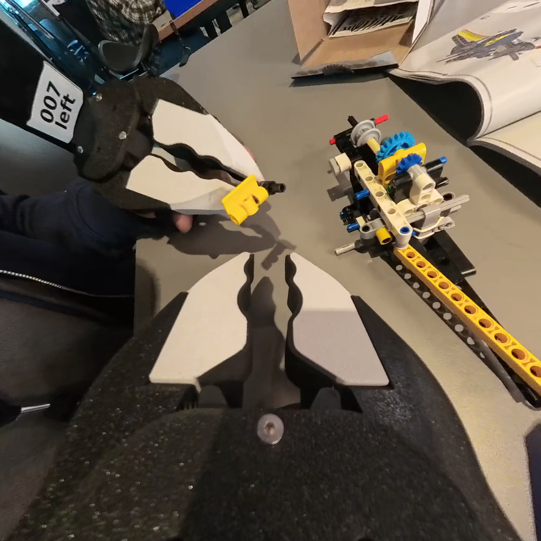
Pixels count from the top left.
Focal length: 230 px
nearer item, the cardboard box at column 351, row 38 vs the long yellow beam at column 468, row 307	The long yellow beam.
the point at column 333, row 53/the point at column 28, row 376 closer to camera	The point at column 28, row 376.
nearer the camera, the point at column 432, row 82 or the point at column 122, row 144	The point at column 122, row 144.
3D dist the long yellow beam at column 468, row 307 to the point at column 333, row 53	37.1 centimeters.
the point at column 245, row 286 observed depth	10.0 centimeters.
